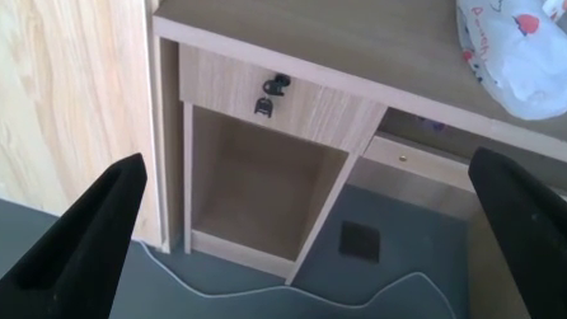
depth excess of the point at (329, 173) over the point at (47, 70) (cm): 20
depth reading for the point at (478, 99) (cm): 55
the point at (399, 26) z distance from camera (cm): 62
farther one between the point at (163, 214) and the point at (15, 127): point at (163, 214)
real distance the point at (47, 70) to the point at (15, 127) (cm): 20
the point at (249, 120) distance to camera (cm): 63
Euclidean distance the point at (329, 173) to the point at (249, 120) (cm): 26
